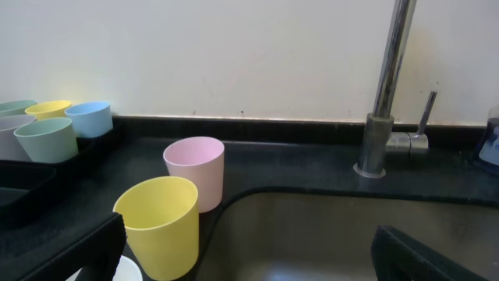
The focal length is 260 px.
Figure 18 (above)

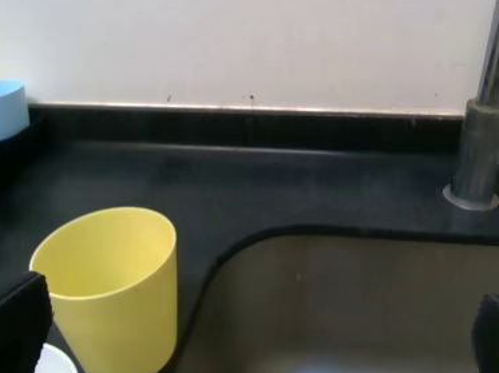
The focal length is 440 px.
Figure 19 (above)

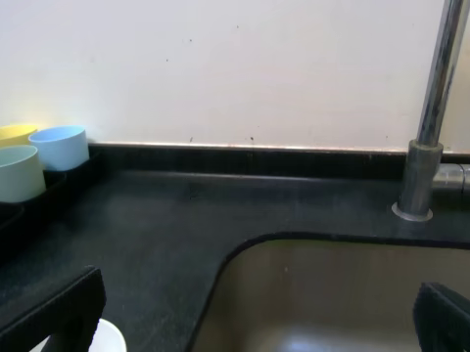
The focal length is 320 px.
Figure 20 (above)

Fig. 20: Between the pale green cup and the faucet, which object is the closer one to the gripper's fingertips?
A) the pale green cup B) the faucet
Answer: B) the faucet
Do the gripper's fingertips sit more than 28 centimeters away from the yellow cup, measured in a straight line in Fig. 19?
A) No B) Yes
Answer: A) No
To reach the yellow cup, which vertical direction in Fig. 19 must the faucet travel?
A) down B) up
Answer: A) down
